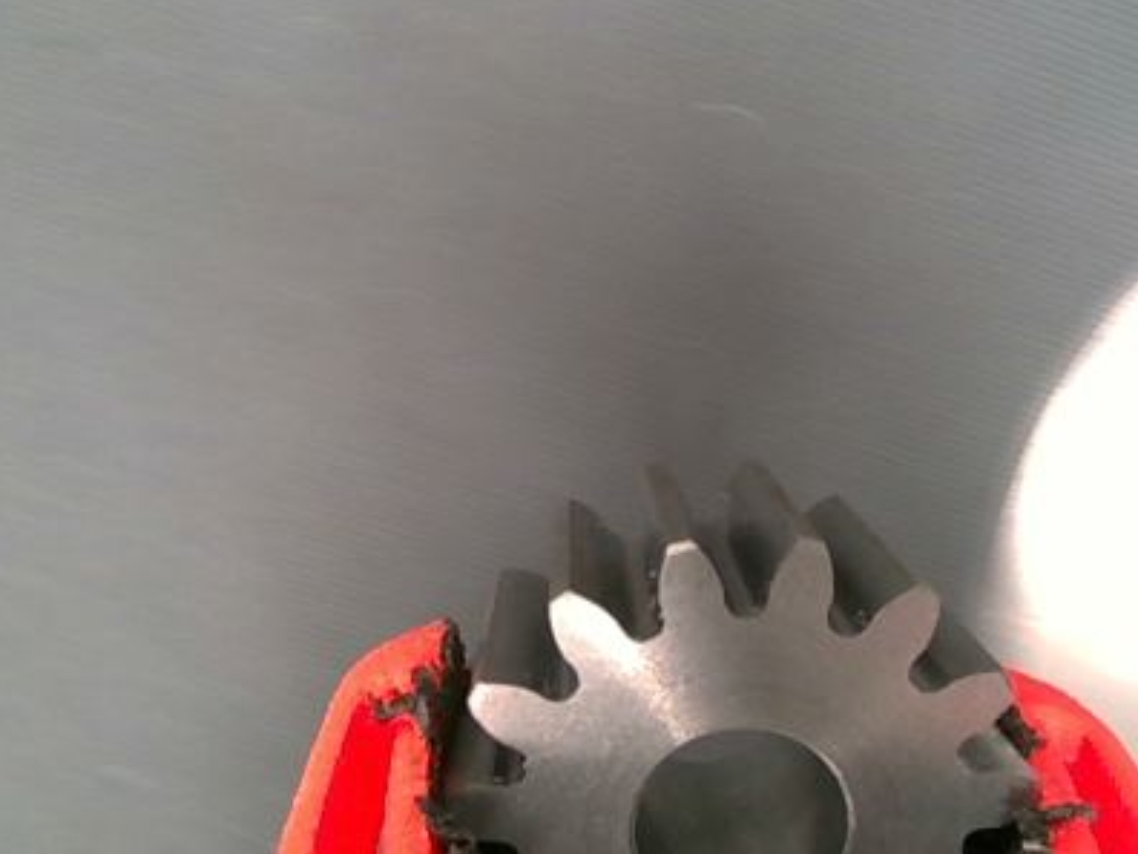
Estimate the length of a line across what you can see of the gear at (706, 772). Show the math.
Real span ≈ 3.9 cm
Opposite edges: (463, 735), (1006, 819)
Apparent span = sqrt((1006 - 463)^2 + (819 - 735)^2) = 549 px
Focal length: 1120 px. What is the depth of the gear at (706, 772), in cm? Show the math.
Depth = focal length * real span / apparent span = 1120 * 3.9 / 549 = 8.0 cm
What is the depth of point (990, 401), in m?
0.149
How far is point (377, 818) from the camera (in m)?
0.076
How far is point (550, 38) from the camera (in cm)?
14.0
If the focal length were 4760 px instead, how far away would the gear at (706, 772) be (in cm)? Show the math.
Depth = focal length * real span / apparent span = 4760 * 3.9 / 549 = 33.8 cm
